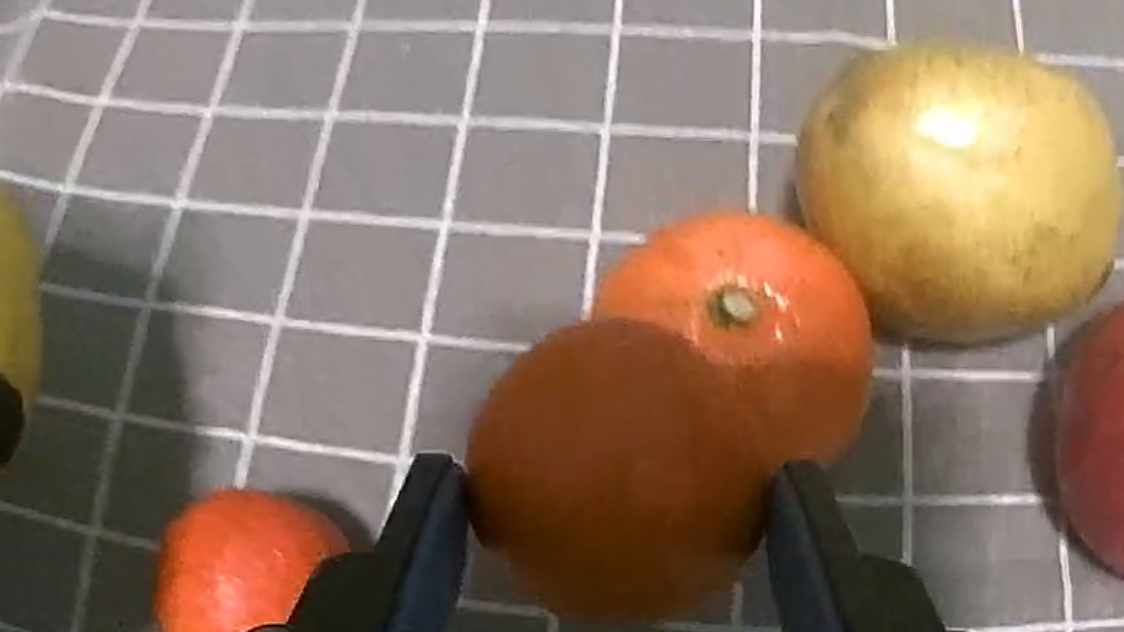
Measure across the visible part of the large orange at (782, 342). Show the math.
Real size ≈ 5.5 cm
Endpoints: (654, 232), (862, 411)
Apparent size = sqrt((862 - 654)^2 + (411 - 232)^2) = 274 px
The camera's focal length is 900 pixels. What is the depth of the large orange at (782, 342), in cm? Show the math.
Distance = focal length * real size / apparent size = 900 * 5.5 / 274 = 18.1 cm
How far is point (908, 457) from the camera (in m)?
0.203
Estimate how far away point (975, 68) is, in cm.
17.0
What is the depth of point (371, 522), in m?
0.200
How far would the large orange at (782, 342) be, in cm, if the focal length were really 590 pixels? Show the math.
Distance = focal length * real size / apparent size = 590 * 5.5 / 274 = 11.8 cm
